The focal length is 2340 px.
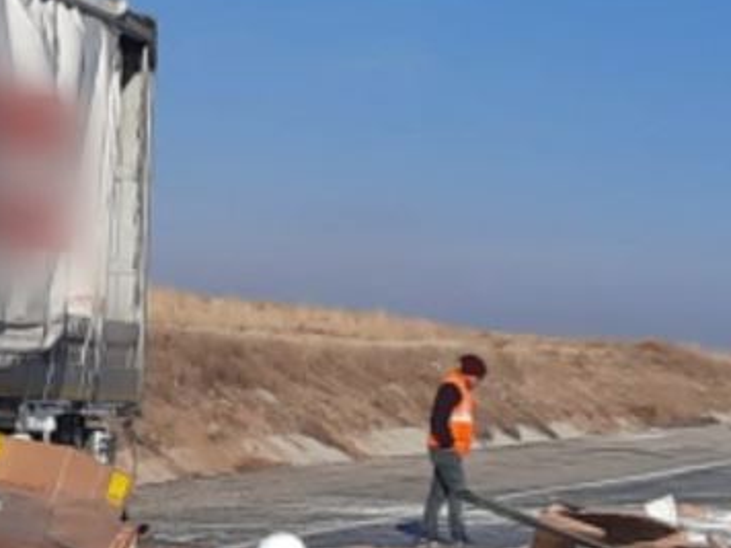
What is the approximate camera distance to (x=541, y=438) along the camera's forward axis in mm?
49746

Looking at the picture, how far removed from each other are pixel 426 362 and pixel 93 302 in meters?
38.3

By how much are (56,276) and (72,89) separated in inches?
49.9

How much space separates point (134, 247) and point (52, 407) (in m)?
1.83

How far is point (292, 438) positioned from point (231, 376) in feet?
6.77

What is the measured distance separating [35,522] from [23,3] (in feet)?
13.0

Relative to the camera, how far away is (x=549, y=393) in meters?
57.5

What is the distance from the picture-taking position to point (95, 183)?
16283mm

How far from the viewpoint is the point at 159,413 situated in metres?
33.7

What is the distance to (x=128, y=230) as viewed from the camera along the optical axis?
17.0m

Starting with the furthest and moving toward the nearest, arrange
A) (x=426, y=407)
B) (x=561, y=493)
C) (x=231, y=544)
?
(x=426, y=407) → (x=561, y=493) → (x=231, y=544)

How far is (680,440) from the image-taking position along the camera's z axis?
52059mm

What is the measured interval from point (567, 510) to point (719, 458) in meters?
29.1

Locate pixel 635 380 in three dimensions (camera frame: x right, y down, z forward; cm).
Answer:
(789, 314, 6906)

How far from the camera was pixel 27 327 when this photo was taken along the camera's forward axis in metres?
15.2

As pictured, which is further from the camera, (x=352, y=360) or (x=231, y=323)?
(x=231, y=323)

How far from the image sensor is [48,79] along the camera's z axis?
15249 mm

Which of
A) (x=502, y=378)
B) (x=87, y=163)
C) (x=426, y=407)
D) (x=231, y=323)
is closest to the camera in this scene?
(x=87, y=163)

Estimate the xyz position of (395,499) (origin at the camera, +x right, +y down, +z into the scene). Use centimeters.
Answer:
(36, 270, 2794)

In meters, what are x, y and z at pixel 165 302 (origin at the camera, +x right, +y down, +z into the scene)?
(-6.68, 0.95, 77.86)

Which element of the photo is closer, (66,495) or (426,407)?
(66,495)

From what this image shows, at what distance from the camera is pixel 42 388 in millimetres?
15637

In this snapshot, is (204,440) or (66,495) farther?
(204,440)
